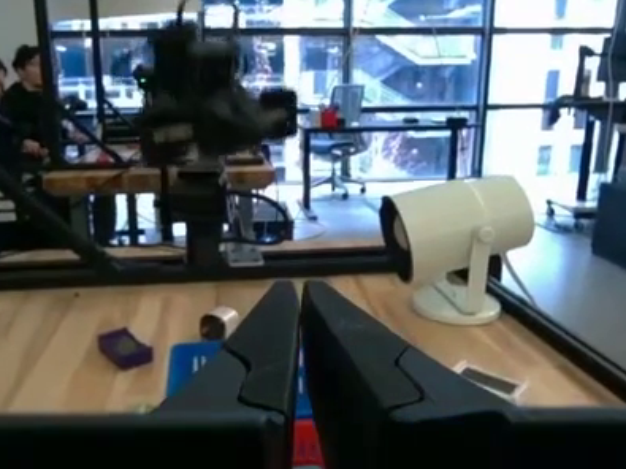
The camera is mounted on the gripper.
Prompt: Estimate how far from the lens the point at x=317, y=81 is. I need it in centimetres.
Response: Its depth is about 437.0 centimetres.

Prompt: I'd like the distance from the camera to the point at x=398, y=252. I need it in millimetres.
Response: Looks like 630 millimetres.

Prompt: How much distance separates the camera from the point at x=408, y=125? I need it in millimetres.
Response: Approximately 4432 millimetres.

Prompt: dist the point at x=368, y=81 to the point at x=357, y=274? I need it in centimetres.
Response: Around 392.0 centimetres, point to point.

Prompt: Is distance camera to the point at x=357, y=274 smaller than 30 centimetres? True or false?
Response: False.

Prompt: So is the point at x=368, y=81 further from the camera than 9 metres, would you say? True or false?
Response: False.

